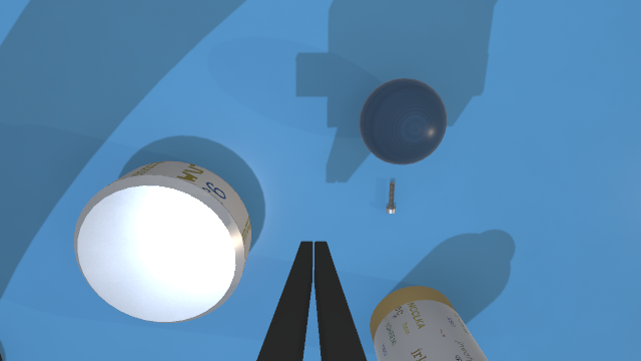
Find the depth of the ball at 403,121. Use cm. -> around 16 centimeters
Estimate how far from the lens the bolt at 391,200 is. Use cm. -> around 21 centimeters
what is distance of the spot at pixel 392,232 to the camera
Use cm. -> around 22 centimeters
Could you estimate how far the can at 164,242 is from the camera (cm)? -> around 17 centimeters
Distance between the ball at 403,121 and the can at 164,242 please
Use cm. -> around 13 centimeters
Could you check which is nearer to the camera, the spot at pixel 23,286 or the spot at pixel 401,122? -> the spot at pixel 401,122
How far does the camera sit from the spot at pixel 69,157 (cm)? -> around 19 centimeters
